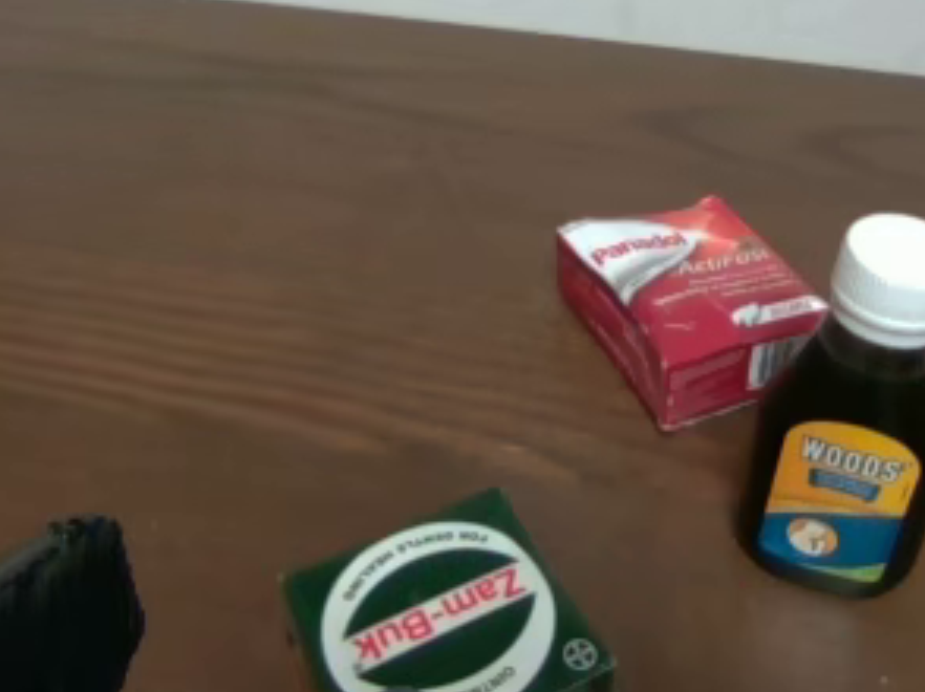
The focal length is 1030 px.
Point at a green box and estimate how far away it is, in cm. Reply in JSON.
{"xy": [432, 618], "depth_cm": 24.7}
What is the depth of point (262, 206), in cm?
44.4
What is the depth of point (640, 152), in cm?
50.7
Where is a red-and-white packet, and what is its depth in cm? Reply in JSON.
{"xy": [696, 306], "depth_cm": 34.2}
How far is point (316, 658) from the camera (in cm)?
23.7
